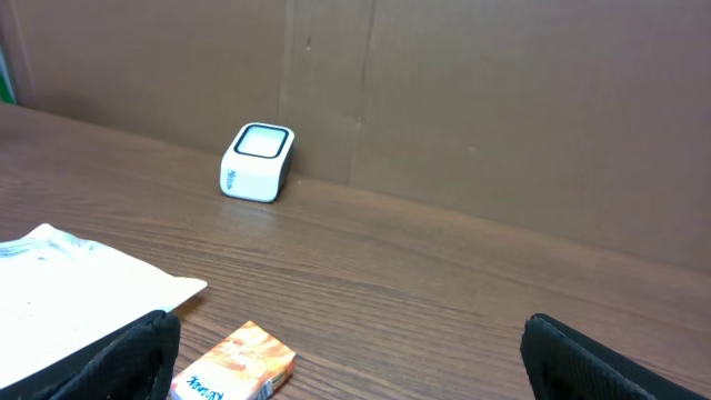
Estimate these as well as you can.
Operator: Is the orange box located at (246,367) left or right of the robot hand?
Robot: I'm going with left.
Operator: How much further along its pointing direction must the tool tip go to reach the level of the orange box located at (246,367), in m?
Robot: That'd be 0.112 m.
